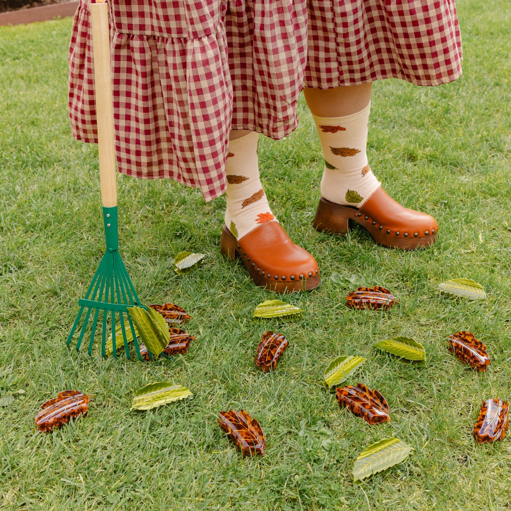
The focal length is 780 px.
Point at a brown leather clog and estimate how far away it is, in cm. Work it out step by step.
Position in the image: (379, 221)
Edge pixels: (316, 211), (437, 231)
Size in pixels = √((437 − 316)² + (231 − 211)²) = 123 px
Physical size ≈ 23.4 cm
Depth = focal length × physical size ÷ size in pixels = 780 × 23.4 ÷ 123 = 148.4 cm
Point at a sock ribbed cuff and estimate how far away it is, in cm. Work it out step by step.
Position in the image: (343, 118)
Edge pixels: (315, 122), (370, 111)
Size in pixels = √((370 − 315)² + (122 − 111)²) = 56 px
Physical size ≈ 10.1 cm
Depth = focal length × physical size ÷ size in pixels = 780 × 10.1 ÷ 56 = 140.7 cm
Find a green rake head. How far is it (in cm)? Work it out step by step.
Position in the image: (108, 295)
Edge pixels: (103, 356), (115, 206)
Size in pixels = √((115 − 103)² + (356 − 206)²) = 150 px
Physical size ≈ 24.0 cm
Depth = focal length × physical size ÷ size in pixels = 780 × 24.0 ÷ 150 = 124.8 cm
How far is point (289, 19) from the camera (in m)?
1.190
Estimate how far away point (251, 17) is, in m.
1.212
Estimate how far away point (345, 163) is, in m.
1.471
